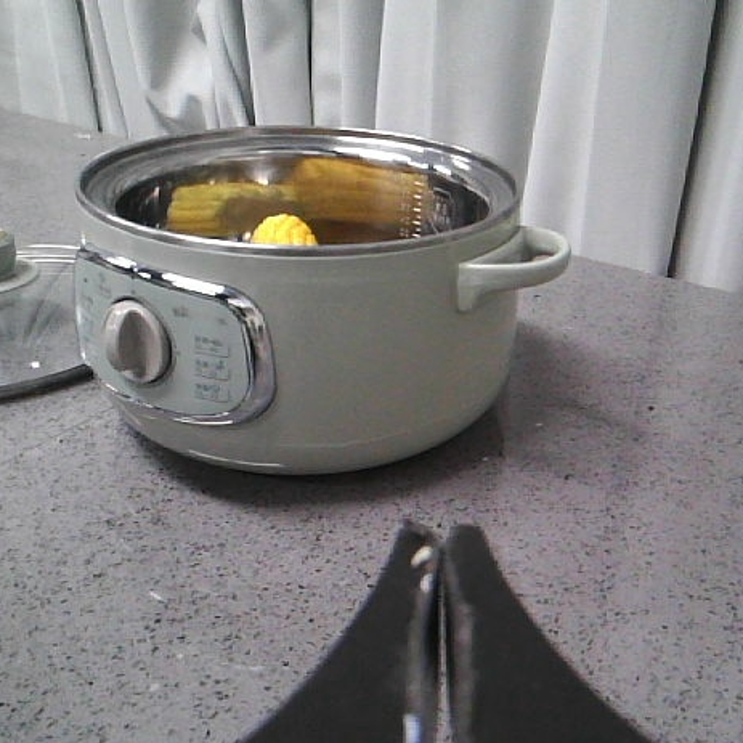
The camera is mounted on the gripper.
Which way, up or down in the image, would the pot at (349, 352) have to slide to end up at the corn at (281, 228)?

up

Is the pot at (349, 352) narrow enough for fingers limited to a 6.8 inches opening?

no

